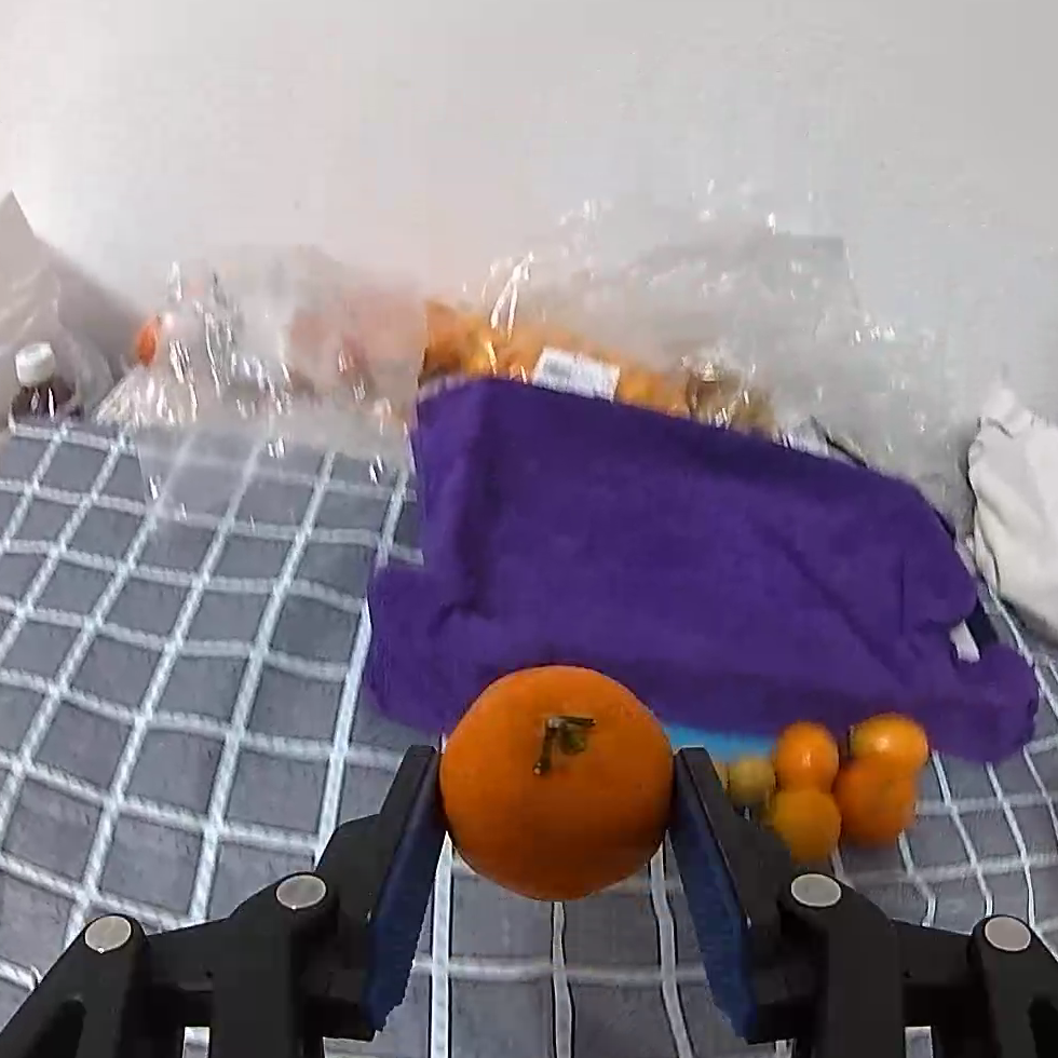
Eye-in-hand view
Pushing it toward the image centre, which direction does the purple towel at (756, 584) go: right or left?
left
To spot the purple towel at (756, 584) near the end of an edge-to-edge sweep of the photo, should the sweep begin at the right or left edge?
left
